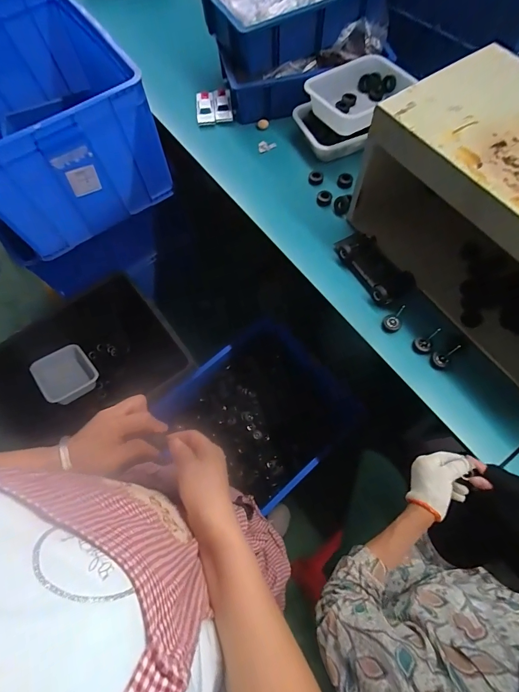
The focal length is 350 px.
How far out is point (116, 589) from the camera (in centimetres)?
17.9

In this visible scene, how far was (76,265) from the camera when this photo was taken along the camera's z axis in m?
1.114

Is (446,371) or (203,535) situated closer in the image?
(203,535)

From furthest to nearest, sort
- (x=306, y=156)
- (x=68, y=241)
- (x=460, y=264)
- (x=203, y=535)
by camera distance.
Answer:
(x=68, y=241) → (x=306, y=156) → (x=460, y=264) → (x=203, y=535)

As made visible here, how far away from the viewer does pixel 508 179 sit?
52.2cm

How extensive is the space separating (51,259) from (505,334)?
46.88 inches

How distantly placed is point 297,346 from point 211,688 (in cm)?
107.4

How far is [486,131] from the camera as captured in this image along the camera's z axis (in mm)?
560

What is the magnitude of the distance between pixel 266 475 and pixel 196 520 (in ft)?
3.041

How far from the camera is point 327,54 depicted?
35.13 inches

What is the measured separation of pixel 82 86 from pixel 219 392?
108.8cm

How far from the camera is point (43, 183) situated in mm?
857

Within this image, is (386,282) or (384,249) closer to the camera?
(386,282)

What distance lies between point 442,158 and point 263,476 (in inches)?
41.54

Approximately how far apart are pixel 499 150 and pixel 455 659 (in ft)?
2.278

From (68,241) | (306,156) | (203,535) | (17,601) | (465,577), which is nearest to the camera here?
(17,601)

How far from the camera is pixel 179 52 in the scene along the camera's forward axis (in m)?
0.973

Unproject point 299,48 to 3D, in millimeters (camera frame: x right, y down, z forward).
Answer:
(100, -745, 866)

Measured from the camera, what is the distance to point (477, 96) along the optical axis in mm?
585

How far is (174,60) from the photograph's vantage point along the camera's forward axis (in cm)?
97.7

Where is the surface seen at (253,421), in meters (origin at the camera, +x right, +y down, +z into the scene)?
(-0.020, 0.263, 1.204)

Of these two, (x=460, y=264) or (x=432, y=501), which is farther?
(x=460, y=264)

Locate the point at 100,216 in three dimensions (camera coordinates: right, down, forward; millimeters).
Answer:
(-469, -381, 1020)
